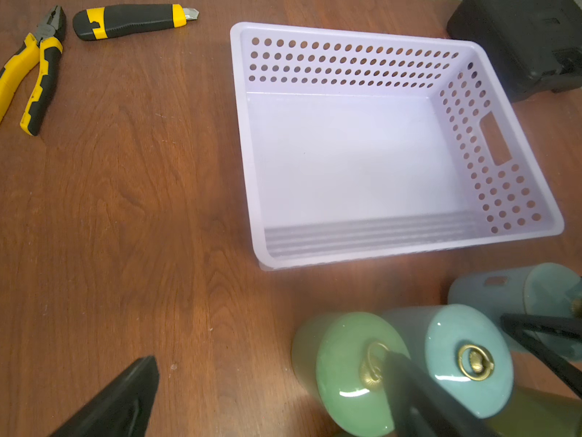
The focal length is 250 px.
Is the teal tea canister located at (455, 343) on the gripper's right or left side? -> right
Suppose you drive the end effector forward by 0.1 m. Would you still come up short of the teal tea canister located at (455, 343)? Return a boolean. -> false
